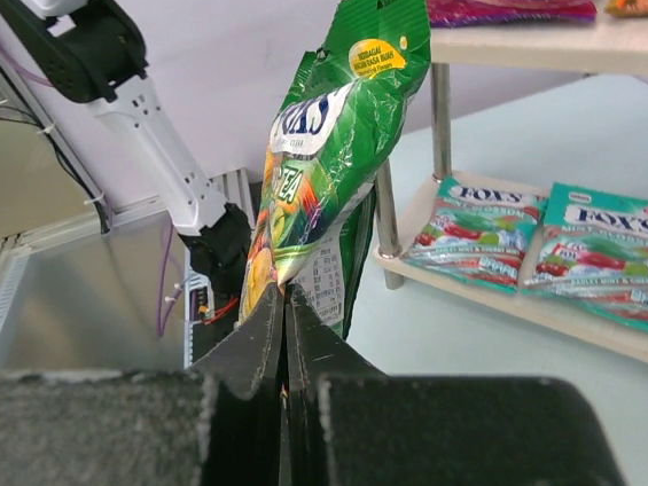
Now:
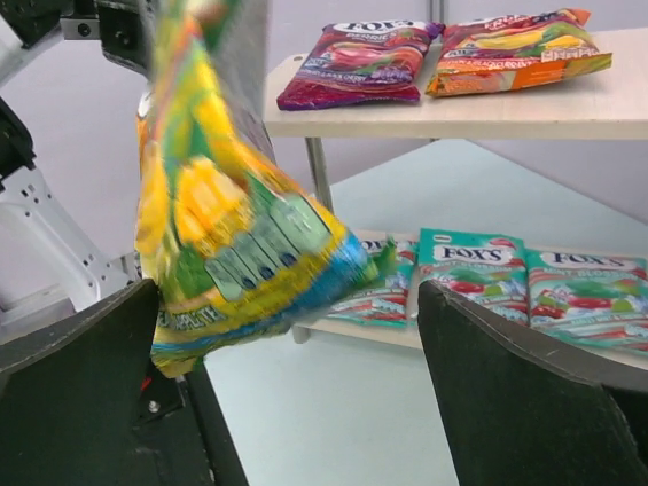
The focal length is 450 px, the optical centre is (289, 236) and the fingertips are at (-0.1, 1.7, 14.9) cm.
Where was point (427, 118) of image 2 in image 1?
[599, 46]
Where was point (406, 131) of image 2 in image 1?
[562, 62]
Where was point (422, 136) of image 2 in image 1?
[582, 70]
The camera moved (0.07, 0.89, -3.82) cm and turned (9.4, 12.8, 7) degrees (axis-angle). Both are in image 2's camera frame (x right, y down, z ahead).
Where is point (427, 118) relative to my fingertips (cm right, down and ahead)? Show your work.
Match in image 1: (599, 46)
Lens distortion: small, but the shift is too small to rely on once the turn is undone
Depth ≈ 36.5 cm
Right of the camera = (x − centre x) × depth / focal length = (427 − 289) × 36.5 / 450 = 11.2 cm
Down from the camera = (y − centre y) × depth / focal length = (118 − 236) × 36.5 / 450 = -9.6 cm
Offset = (right, down, depth) − fingertips = (11.2, -9.6, 36.5) − (-0.1, 1.7, 14.9) = (11.3, -11.3, 21.6) cm
Between the fingers? no
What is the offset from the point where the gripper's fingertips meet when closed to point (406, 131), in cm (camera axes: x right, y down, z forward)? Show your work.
Match in image 1: (562, 62)
Lens distortion: too large to triangulate
Depth ≈ 37.4 cm
Right of the camera = (x − centre x) × depth / focal length = (406 − 289) × 37.4 / 450 = 9.7 cm
Down from the camera = (y − centre y) × depth / focal length = (131 − 236) × 37.4 / 450 = -8.7 cm
Offset = (right, down, depth) − fingertips = (9.7, -8.7, 37.4) − (-0.1, 1.7, 14.9) = (9.8, -10.4, 22.5) cm
Between the fingers? no
